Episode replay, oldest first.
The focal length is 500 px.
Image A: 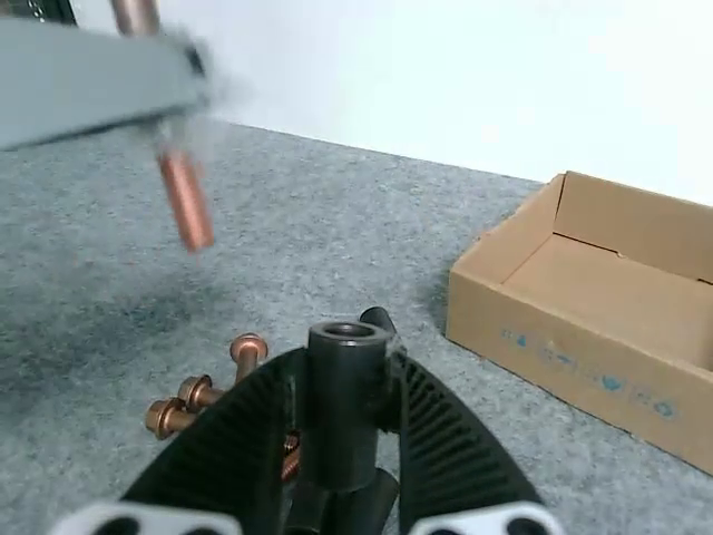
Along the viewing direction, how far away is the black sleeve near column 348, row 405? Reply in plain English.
About 11.5 cm from the camera.
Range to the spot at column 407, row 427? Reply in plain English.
Roughly 10.0 cm.
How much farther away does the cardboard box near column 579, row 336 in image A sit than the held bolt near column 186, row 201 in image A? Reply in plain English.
Roughly 10.3 cm.
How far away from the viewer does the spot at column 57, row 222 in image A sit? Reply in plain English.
41.3 cm from the camera.
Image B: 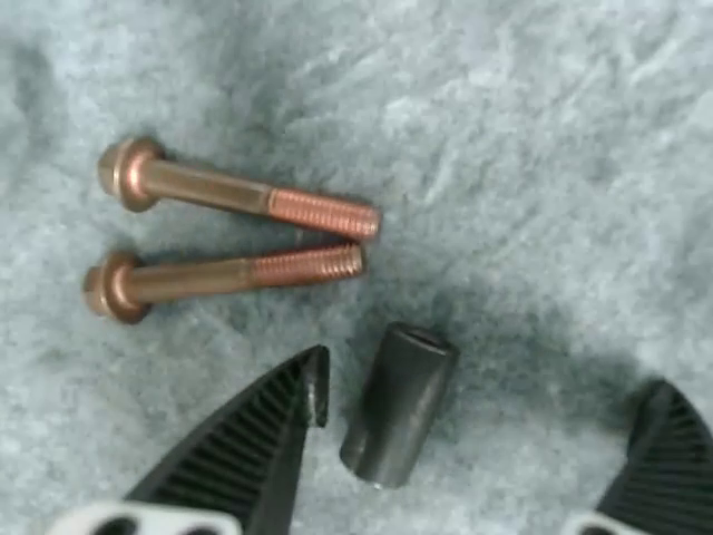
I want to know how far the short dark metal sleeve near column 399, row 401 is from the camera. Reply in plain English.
Close to 11.9 cm.
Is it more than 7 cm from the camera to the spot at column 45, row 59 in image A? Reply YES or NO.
YES
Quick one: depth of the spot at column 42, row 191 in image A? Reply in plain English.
It's about 45.8 cm away.
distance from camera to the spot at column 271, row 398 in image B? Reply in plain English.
Its depth is about 10.4 cm.
